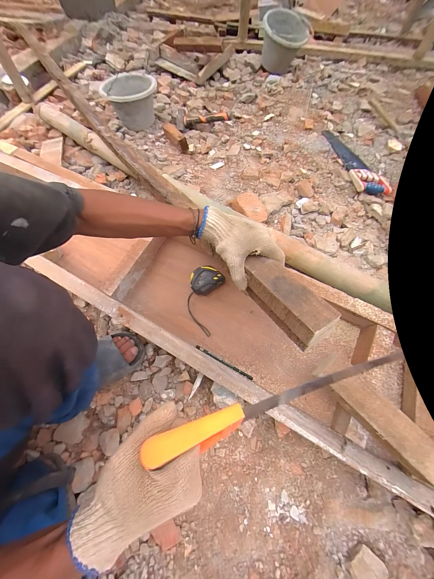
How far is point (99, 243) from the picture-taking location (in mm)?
653

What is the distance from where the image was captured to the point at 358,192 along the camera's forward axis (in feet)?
2.798

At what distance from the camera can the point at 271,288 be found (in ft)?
1.151

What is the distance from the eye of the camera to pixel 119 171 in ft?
2.956

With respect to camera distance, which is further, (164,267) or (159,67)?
(159,67)

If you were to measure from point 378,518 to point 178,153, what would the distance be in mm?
1273

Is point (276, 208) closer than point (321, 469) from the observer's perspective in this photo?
No

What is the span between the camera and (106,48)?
4.954 ft

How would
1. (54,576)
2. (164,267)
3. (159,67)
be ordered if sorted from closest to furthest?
(54,576)
(164,267)
(159,67)

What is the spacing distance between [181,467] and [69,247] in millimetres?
662

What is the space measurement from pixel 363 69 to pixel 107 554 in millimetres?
2093

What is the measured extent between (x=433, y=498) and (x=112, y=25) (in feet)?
8.716

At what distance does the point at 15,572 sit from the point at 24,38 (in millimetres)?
2656

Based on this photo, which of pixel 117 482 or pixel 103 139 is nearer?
pixel 117 482

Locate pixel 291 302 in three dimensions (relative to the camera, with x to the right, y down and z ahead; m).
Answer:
(0.115, 0.020, 0.335)

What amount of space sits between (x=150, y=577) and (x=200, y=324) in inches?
17.92

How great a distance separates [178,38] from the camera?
120.1 cm

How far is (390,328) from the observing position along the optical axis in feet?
1.471

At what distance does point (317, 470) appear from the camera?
45.2 centimetres

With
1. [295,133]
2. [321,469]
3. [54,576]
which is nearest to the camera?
[54,576]

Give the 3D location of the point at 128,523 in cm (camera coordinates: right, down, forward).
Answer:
(-7.7, 20.3, 19.0)

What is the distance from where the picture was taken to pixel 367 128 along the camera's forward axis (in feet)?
3.533

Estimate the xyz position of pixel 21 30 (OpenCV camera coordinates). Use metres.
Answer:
(-1.334, -1.769, 1.498)
